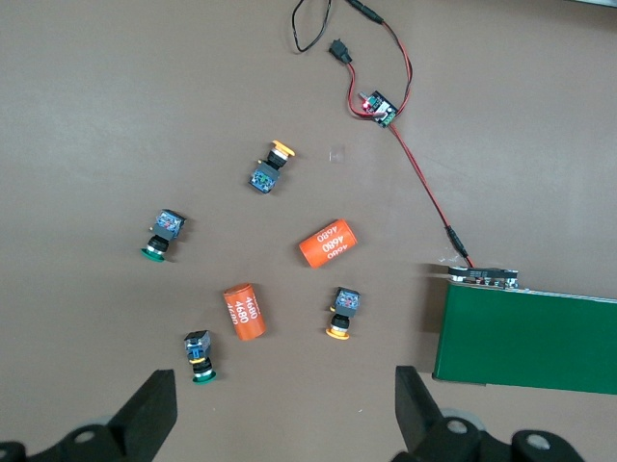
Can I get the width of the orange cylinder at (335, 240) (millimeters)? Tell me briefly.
47 mm, roughly.
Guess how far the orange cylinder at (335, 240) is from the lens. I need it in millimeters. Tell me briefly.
567 mm from the camera.
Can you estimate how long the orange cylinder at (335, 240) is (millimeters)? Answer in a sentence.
It's 81 mm long.
